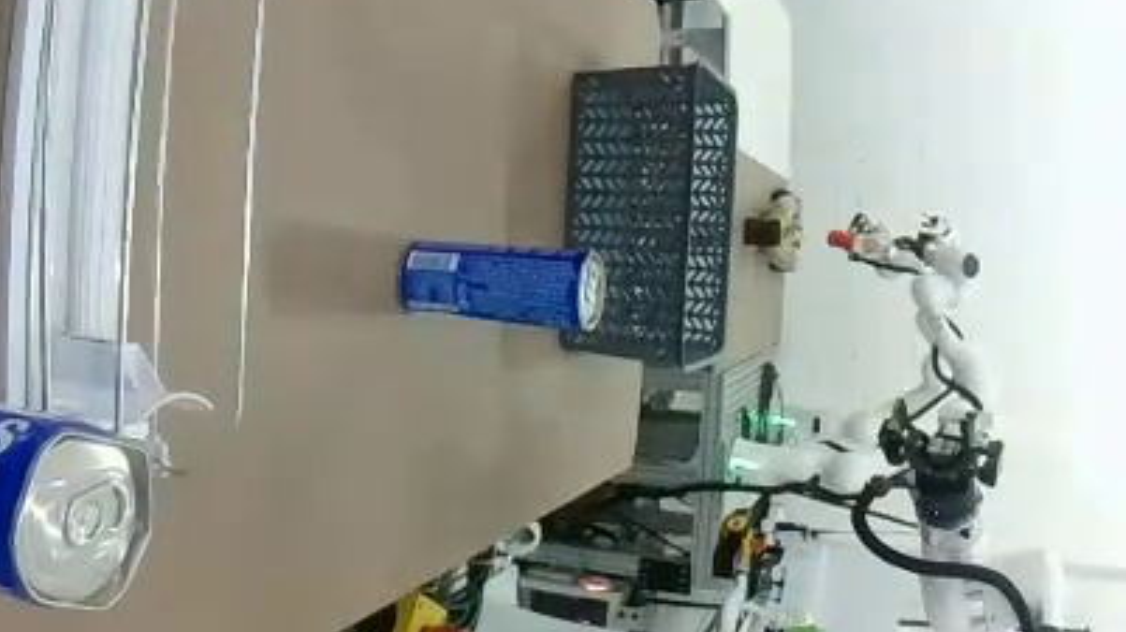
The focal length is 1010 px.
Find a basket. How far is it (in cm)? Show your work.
Position in the image: (652, 130)
Endpoints: (643, 359), (656, 67)
Size in the image = √((656 - 643)² + (359 - 67)²) = 292 px
Real size ≈ 27.8 cm
Distance = focal length · real size / size in the image = 1010 · 27.8 / 292 = 96.2 cm
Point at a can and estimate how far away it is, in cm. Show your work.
Position in the image: (546, 287)
Endpoints: (401, 280), (603, 292)
Size in the image = √((603 - 401)² + (292 - 280)²) = 202 px
Real size ≈ 13.9 cm
Distance = focal length · real size / size in the image = 1010 · 13.9 / 202 = 69.5 cm
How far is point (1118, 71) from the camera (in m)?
3.61
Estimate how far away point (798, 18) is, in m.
4.23
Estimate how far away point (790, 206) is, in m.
3.09
